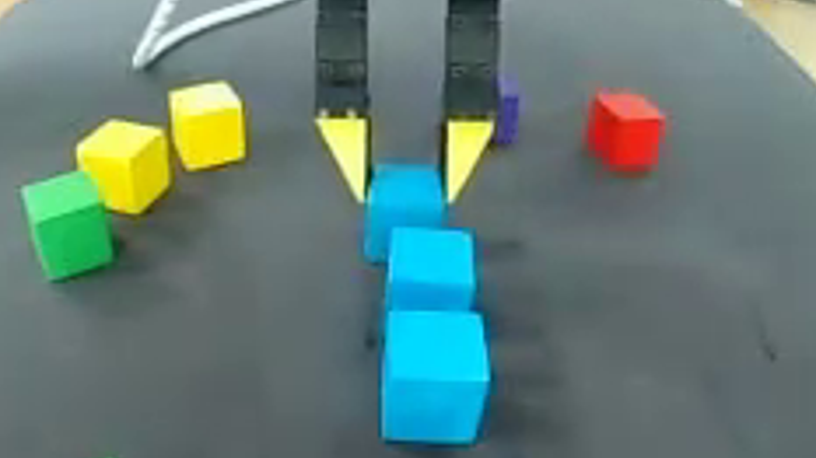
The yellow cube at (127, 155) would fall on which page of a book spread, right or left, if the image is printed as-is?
left
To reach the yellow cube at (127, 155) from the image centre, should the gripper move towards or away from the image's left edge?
towards
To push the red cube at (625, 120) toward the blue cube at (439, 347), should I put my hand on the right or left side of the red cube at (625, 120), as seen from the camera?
right
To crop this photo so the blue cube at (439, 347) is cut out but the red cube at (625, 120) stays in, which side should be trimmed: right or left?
left
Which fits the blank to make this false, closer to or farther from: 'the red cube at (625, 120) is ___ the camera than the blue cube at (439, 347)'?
closer to
